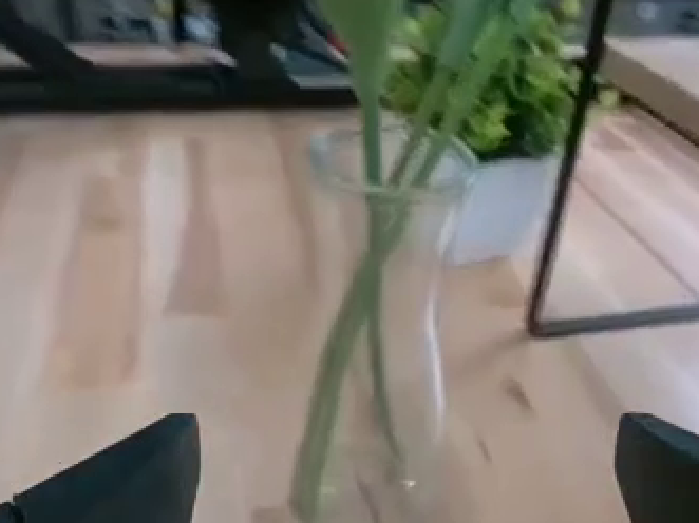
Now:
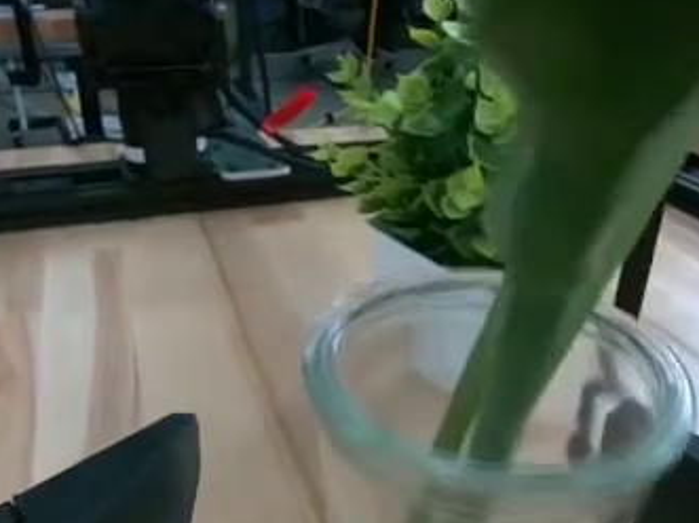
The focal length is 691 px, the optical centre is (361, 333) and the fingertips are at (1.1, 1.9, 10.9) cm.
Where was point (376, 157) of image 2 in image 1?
[404, 69]
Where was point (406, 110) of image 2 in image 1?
[426, 37]
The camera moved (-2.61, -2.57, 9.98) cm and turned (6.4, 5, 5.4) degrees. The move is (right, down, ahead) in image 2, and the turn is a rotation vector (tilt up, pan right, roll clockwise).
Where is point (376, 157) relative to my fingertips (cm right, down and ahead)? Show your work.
Match in image 1: (404, 69)
Lens distortion: small
Corrected for the turn = (404, 69) rotated by (-6.4, -5, -5.4) degrees = (323, 154)
Parallax in x = 323 − 376 = -53 px
Pixels from centre = 323 − 361 = -38 px
Depth = (focal length × move right − pixels from centre × move ahead) / parallax = (691 × (-2.61) − (-38) × 9.98) / (-53) = (-1803.51 − (-379.24)) / (-53) = -1424.27 / (-53) = 26.9 cm
Right of the camera = (x − centre x) × depth / focal length = (376 − 361) × 26.9 / 691 = 0.6 cm
Down from the camera = (y − centre y) × depth / focal length = (157 − 333) × 26.9 / 691 = -6.9 cm
From the fingertips = (right, down, depth) − fingertips = (0.6, -6.9, 26.9) − (1.1, 1.9, 10.9) = (-0.5, -8.8, 16.0) cm
Is that point where the fingertips would close? no
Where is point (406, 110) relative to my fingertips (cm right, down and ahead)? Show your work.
Match in image 1: (426, 37)
Lens distortion: small
Corrected for the turn = (426, 37) rotated by (-6.4, -5, -5.4) degrees = (341, 123)
Parallax in x = 341 − 406 = -65 px
Pixels from centre = 341 − 361 = -20 px
Depth = (focal length × move right − pixels from centre × move ahead) / parallax = (691 × (-2.61) − (-20) × 9.98) / (-65) = (-1803.51 − (-199.6)) / (-65) = -1603.91 / (-65) = 24.7 cm
Right of the camera = (x − centre x) × depth / focal length = (406 − 361) × 24.7 / 691 = 1.6 cm
Down from the camera = (y − centre y) × depth / focal length = (110 − 333) × 24.7 / 691 = -8.0 cm
From the fingertips = (right, down, depth) − fingertips = (1.6, -8.0, 24.7) − (1.1, 1.9, 10.9) = (0.5, -9.9, 13.8) cm
Is that point where the fingertips would close? no
